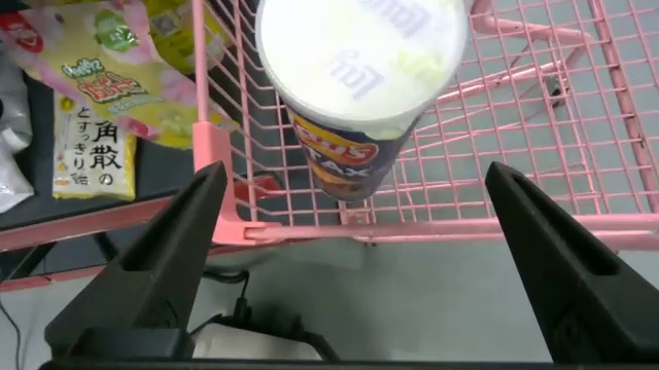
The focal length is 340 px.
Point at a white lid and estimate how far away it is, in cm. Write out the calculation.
Pixel: (362, 56)
Opposite edges: (264, 64), (458, 64)
Size in pixels = 458 - 264 = 194 px
Actual size ≈ 5.8 cm
Depth = focal length * actual size / size in pixels = 340 * 5.8 / 194 = 10.2 cm
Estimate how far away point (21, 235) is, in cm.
51.5
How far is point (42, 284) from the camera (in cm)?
101.2
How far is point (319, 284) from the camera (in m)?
0.914
